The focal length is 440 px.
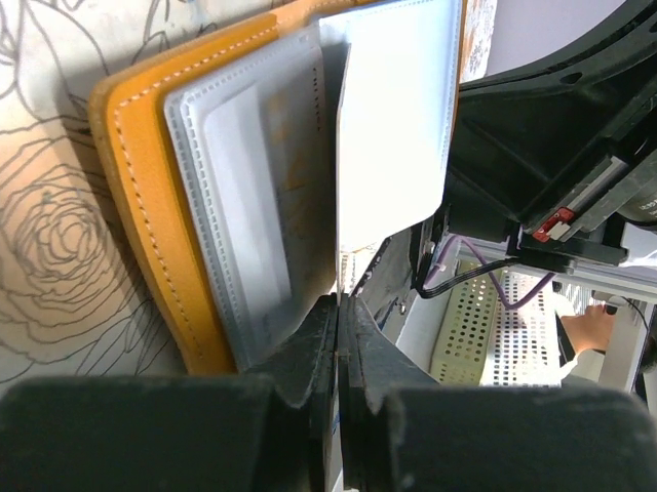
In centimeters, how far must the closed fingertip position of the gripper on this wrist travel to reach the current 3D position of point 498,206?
11.3

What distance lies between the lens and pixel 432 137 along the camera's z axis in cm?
17.7

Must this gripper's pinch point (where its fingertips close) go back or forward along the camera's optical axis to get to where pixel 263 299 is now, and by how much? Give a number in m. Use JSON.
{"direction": "back", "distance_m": 0.028}

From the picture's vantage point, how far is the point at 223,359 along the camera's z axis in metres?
0.112

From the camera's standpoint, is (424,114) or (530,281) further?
(530,281)

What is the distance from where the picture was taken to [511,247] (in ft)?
1.235

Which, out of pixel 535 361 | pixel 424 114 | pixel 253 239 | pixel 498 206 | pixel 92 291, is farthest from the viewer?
pixel 535 361

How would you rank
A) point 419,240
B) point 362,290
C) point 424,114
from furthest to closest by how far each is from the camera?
point 419,240, point 362,290, point 424,114

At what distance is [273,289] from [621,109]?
0.531 feet

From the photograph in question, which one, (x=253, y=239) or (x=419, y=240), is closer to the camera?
(x=253, y=239)

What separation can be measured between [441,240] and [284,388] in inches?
13.73

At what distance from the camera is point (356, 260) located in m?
0.229

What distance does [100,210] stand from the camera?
79mm

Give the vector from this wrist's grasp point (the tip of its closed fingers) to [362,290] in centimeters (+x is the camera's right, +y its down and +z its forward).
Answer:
(1.6, 0.5, 9.9)

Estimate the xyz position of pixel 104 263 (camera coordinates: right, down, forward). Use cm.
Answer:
(-4.1, 0.3, 8.2)

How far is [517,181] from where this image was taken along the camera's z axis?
209mm

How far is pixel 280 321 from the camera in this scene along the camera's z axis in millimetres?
133

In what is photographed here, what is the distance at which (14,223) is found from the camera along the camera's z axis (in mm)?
66

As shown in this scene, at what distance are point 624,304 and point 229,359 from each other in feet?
3.539

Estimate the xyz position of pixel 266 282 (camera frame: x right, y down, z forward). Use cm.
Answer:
(-1.7, 1.0, 12.1)

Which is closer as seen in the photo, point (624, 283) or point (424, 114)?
point (424, 114)

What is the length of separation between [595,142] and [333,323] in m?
0.150

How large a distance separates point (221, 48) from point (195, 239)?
3.9 cm

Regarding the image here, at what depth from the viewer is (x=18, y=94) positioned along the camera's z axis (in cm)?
6.3

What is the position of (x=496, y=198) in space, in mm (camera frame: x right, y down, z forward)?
(84, -24, 216)

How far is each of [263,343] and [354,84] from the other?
0.087 meters

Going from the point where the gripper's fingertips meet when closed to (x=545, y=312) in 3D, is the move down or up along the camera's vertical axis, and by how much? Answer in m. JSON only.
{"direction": "down", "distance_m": 0.095}
